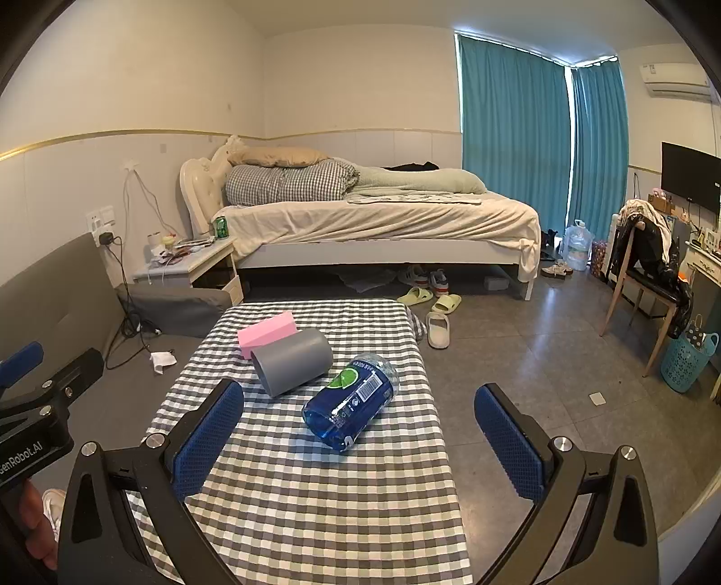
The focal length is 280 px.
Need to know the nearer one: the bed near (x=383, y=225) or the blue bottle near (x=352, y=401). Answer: blue bottle
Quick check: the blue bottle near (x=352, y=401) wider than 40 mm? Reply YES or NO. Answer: YES
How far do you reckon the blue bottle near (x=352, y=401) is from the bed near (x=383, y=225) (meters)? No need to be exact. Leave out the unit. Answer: 1.28
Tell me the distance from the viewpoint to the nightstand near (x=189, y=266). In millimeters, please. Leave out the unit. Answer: 1025
